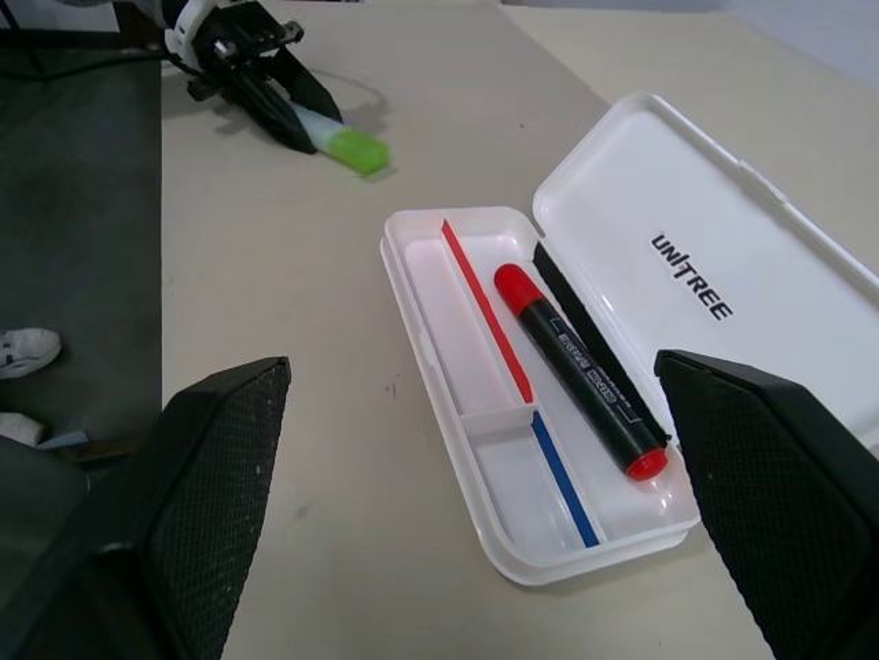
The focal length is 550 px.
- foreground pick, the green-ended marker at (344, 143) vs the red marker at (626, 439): the red marker
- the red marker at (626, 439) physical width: 1.7 cm
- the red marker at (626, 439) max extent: 12.1 cm
